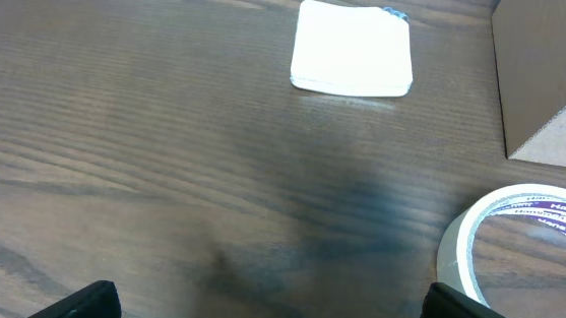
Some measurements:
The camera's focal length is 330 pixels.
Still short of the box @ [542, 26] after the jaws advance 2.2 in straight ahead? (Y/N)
Y
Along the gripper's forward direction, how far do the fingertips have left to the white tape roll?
It's 3 in.
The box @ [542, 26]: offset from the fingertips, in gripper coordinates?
Go 6 in to the right, 3 in up and 6 in forward.
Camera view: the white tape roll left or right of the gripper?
Easy: right.
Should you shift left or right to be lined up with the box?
Should be right.
